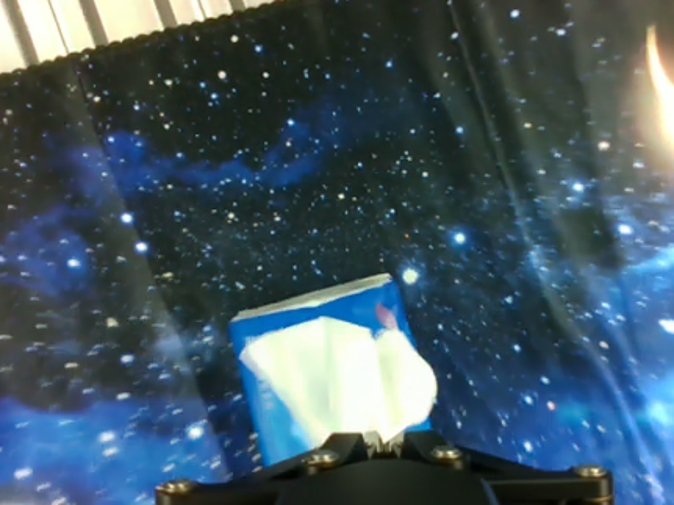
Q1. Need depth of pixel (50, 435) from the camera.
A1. Roughly 42.8 centimeters from the viewpoint.

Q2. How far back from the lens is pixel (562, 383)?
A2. It's about 43.0 centimeters away.

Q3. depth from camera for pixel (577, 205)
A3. 42.2 centimeters, roughly.

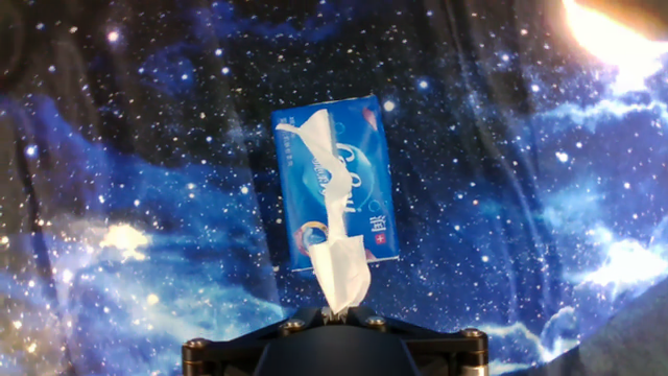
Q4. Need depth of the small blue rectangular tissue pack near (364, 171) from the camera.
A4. Roughly 38.8 centimeters from the viewpoint.

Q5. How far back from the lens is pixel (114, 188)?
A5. It's about 45.7 centimeters away.

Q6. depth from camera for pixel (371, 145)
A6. 38.9 centimeters, roughly.

